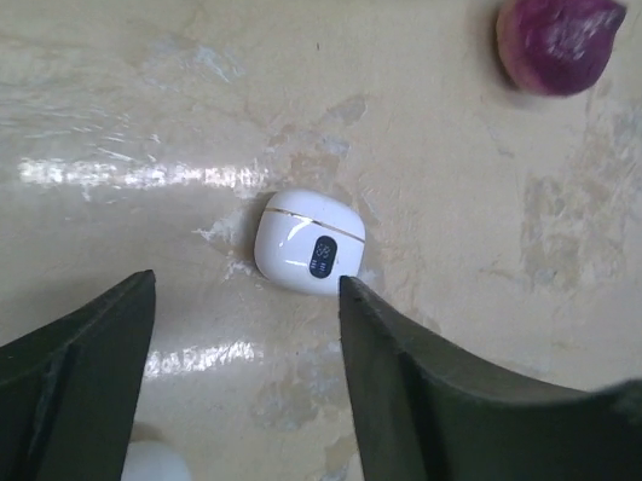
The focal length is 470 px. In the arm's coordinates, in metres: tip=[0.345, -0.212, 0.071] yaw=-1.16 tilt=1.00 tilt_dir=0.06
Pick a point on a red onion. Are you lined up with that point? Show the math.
Red onion: at (557, 21)
Going straight down, the gripper lands at: (183, 271)
Error right in the image ≈ 0.201 m
Error up in the image ≈ 0.137 m
Image right, in the arm's axes = (cos(yaw), sin(yaw)) = (cos(-1.16), sin(-1.16)) = (0.399, -0.917)
Image up, in the arm's axes = (-sin(yaw), cos(yaw)) = (0.917, 0.399)
Move = error right × image right + error up × image up = 0.201 × (0.399, -0.917) + 0.137 × (0.917, 0.399) = (0.206, -0.130) m
Target = tip + move = (0.345, -0.212) + (0.206, -0.130) = (0.551, -0.342) m
Distance to move = √(0.206² + (-0.130)²) = 0.244 m
Lined up (within 0.02 m)? 0.244 ≥ 0.02, so no
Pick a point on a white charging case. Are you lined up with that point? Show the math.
White charging case: at (310, 238)
Going straight down, the gripper lands at: (183, 271)
Error right in the image ≈ 0.049 m
Error up in the image ≈ 0.014 m
Image right, in the arm's axes = (cos(yaw), sin(yaw)) = (cos(-1.16), sin(-1.16)) = (0.399, -0.917)
Image up, in the arm's axes = (-sin(yaw), cos(yaw)) = (0.917, 0.399)
Move = error right × image right + error up × image up = 0.049 × (0.399, -0.917) + 0.014 × (0.917, 0.399) = (0.032, -0.039) m
Target = tip + move = (0.345, -0.212) + (0.032, -0.039) = (0.377, -0.251) m
Distance to move = √(0.032² + (-0.039)²) = 0.050 m
Lined up (within 0.02 m)? 0.050 ≥ 0.02, so no
